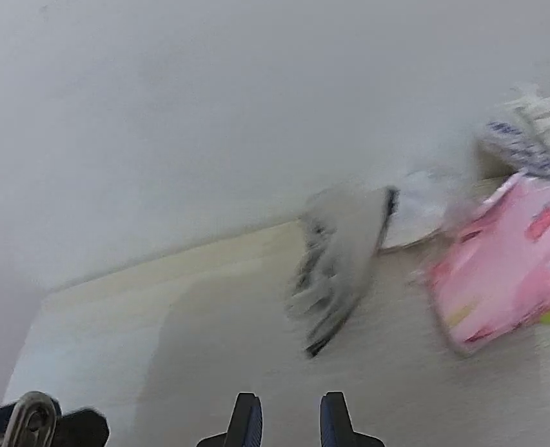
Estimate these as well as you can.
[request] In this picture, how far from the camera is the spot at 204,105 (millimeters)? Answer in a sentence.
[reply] In this image, the depth of the spot at 204,105 is roughly 376 mm.
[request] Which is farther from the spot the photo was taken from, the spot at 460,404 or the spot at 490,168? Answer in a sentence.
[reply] In this photo, of the spot at 460,404 and the spot at 490,168, the more distant one is the spot at 490,168.
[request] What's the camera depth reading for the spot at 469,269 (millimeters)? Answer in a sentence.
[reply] The range from the camera to the spot at 469,269 is 251 mm.
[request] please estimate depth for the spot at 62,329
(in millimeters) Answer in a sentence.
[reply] The camera depth at the spot at 62,329 is 428 mm.
